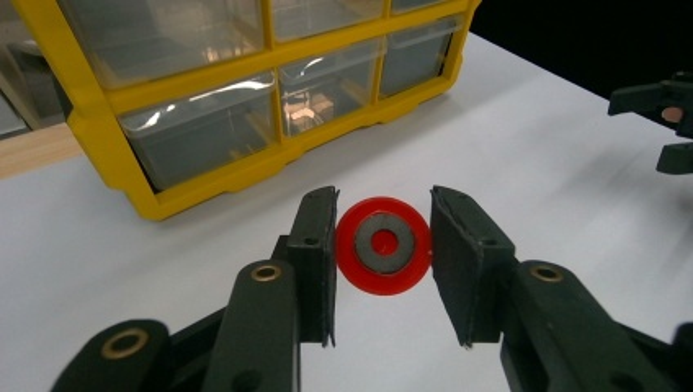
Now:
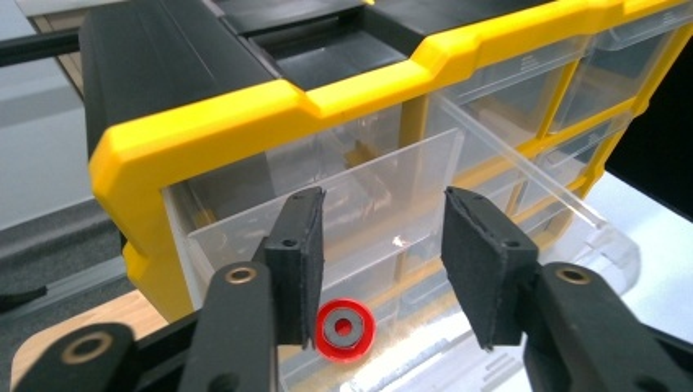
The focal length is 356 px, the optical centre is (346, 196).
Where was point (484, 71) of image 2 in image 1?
out of view
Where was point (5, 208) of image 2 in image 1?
out of view
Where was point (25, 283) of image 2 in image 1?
out of view
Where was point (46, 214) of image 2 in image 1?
out of view
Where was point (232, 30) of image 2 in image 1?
out of view
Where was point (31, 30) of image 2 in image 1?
out of view
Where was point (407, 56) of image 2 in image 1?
out of view
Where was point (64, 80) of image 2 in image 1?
out of view
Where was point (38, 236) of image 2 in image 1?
out of view
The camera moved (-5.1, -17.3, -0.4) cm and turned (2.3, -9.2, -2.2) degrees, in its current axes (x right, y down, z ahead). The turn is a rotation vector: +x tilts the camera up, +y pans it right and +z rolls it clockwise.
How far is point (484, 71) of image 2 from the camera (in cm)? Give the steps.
In image 1: out of view, so can't triangulate
Estimated depth ≈ 17.3 cm
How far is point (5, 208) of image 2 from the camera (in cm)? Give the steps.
In image 1: out of view, so can't triangulate
Estimated depth ≈ 126.2 cm
